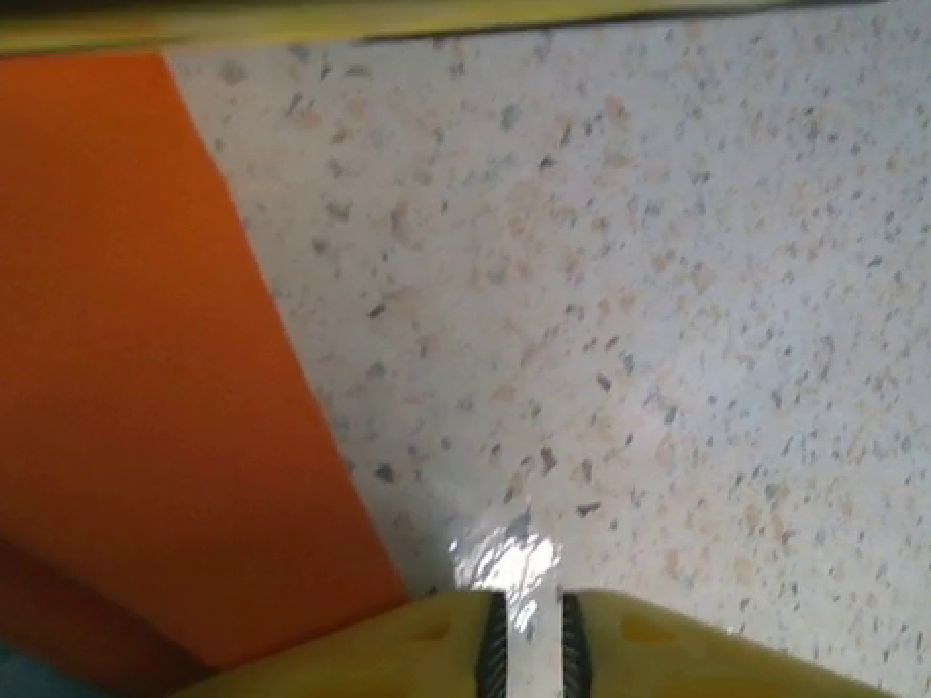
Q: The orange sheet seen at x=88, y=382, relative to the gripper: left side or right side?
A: left
